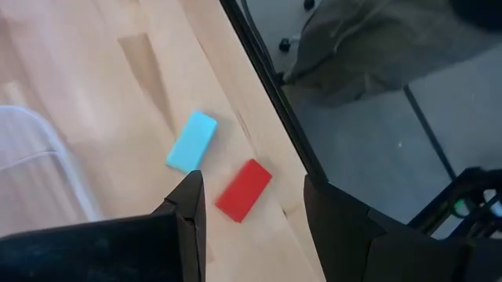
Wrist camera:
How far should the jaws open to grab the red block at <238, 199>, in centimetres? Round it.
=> About 3 centimetres
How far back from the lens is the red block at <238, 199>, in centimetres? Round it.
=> About 26 centimetres
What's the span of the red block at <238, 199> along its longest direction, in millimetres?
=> About 61 millimetres
